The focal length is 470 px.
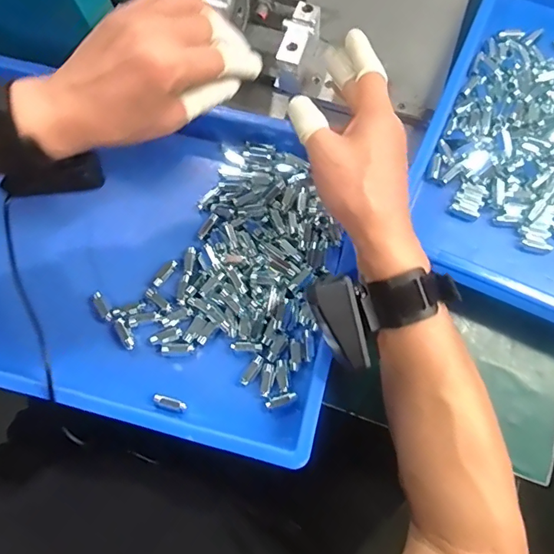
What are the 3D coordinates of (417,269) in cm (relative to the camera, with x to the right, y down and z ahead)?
(9.7, -0.5, 31.8)

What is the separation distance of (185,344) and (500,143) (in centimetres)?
34.8

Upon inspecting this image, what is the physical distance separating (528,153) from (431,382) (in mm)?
250

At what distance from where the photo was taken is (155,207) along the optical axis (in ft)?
1.53

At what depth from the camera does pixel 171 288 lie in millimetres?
444

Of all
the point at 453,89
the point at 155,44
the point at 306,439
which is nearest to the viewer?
the point at 155,44

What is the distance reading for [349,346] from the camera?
33.4 cm

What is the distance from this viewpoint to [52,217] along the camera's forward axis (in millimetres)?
458

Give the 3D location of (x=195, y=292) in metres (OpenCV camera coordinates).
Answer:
(-0.072, 0.014, 0.430)

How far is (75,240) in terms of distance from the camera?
1.513ft

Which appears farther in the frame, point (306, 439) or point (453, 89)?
point (453, 89)

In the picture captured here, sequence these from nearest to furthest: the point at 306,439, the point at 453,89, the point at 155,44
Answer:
the point at 155,44 → the point at 306,439 → the point at 453,89

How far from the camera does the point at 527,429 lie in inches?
15.42

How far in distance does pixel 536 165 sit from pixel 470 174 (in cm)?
5.9

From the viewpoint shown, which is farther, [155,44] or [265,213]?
[265,213]

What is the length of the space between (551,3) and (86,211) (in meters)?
0.54

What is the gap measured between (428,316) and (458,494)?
115 millimetres

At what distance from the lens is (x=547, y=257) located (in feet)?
1.39

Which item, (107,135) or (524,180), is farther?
(524,180)

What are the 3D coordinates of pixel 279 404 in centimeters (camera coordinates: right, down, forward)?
(0.3, 10.8, 40.4)

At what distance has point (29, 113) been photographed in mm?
321

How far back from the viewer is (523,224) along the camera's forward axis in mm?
426
